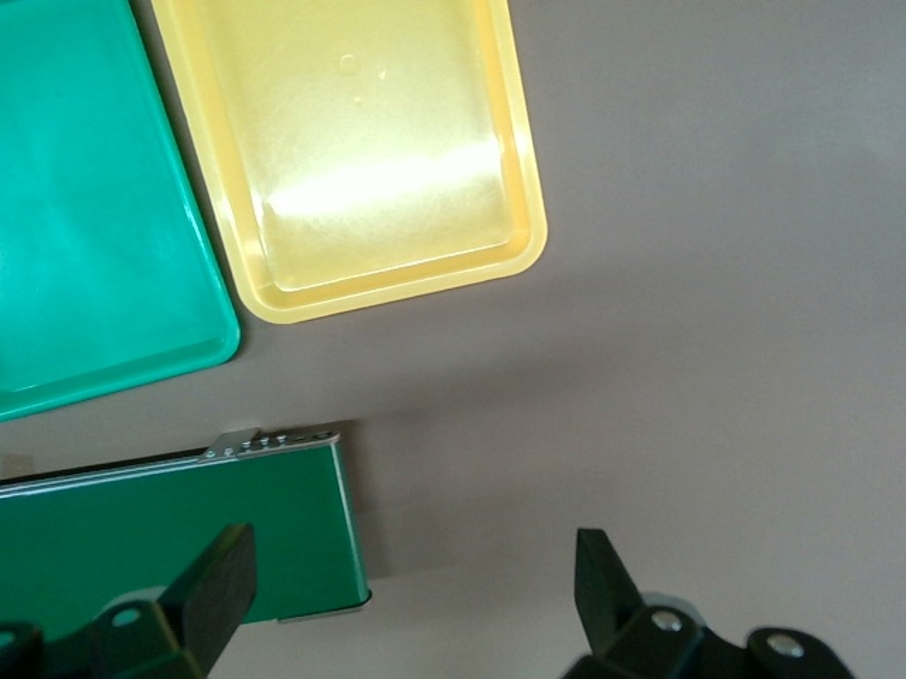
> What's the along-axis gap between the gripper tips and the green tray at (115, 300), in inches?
Close to 12.7 inches.
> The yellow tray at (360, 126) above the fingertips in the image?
Yes.
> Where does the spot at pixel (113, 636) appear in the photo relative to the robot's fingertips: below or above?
In the photo, the spot at pixel (113, 636) is below the robot's fingertips.
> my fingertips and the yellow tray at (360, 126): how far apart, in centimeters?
Estimated at 38.9 centimeters.
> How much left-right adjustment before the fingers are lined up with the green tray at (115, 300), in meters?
0.285 meters to the left, more or less.
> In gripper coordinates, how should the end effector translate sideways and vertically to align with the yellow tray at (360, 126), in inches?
It's 2.7 inches to the left and 8.1 inches up in the gripper's frame.
